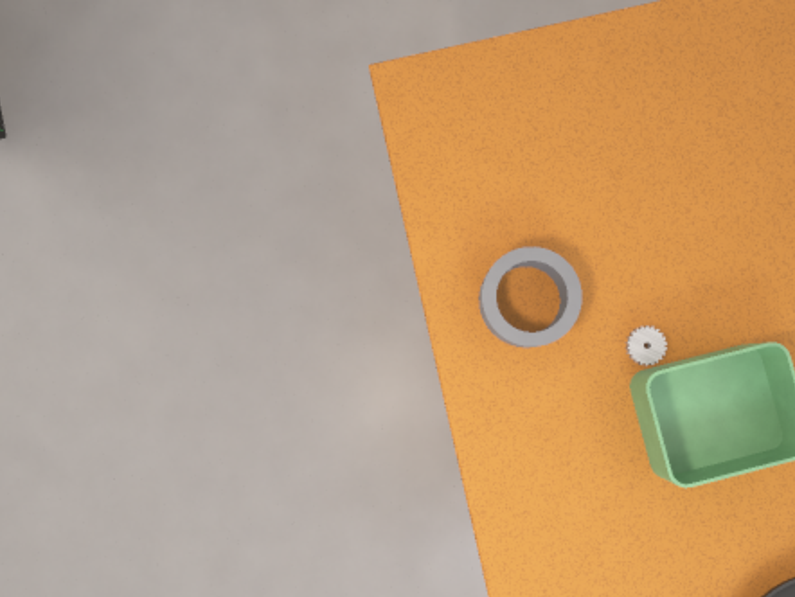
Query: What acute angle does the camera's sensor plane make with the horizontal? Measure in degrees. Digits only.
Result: 5
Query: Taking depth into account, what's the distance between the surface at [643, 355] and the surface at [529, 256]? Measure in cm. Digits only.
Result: 17.0
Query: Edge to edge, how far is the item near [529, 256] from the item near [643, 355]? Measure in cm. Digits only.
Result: 6.6
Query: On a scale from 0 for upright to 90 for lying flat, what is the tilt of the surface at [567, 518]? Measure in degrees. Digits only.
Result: 90
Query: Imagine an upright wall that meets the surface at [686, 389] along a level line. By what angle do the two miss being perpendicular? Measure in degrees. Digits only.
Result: 0
